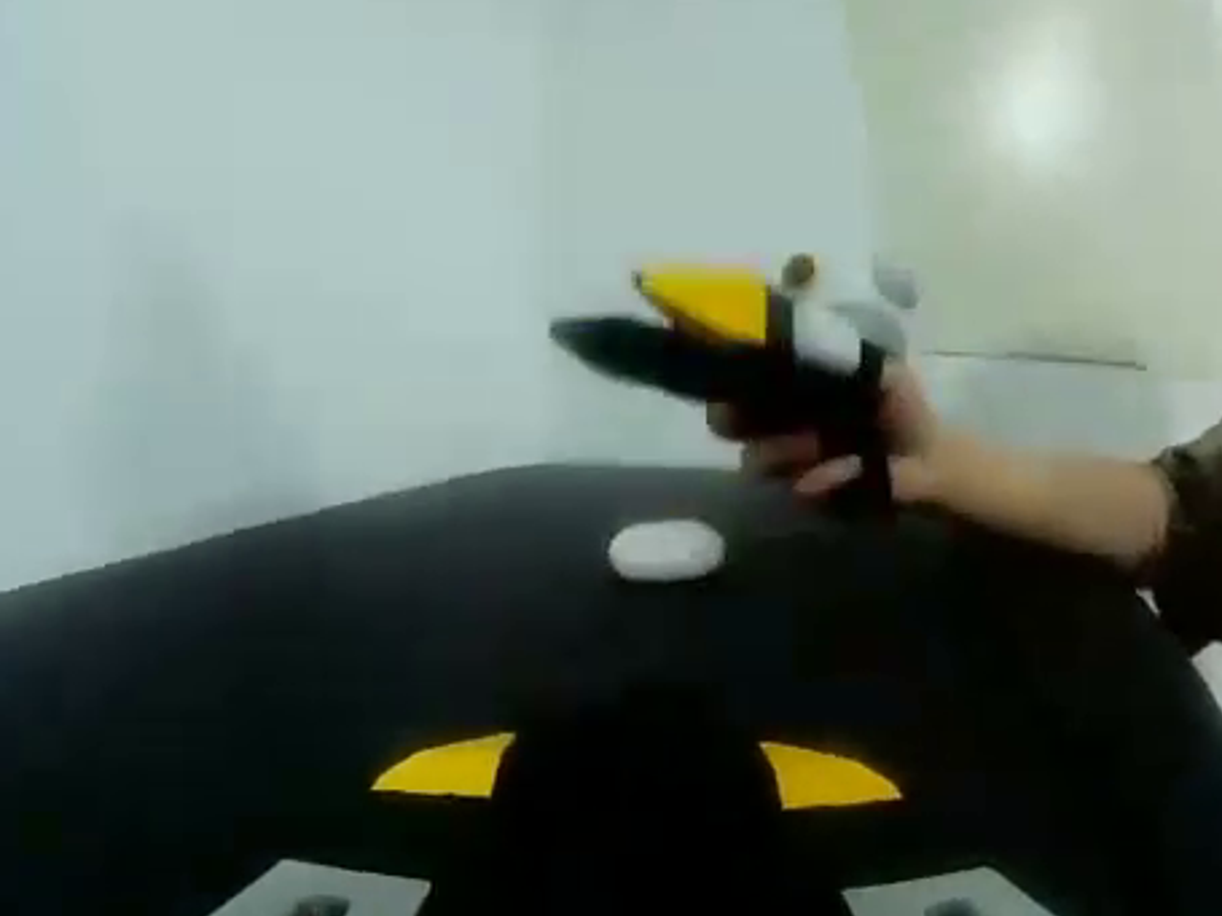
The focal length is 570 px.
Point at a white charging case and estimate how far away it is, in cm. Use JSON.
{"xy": [667, 549], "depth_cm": 30.5}
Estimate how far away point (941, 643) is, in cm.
21.0
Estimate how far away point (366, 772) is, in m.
0.14
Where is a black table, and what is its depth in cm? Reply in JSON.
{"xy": [245, 656], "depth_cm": 20.7}
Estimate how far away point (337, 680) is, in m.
0.20
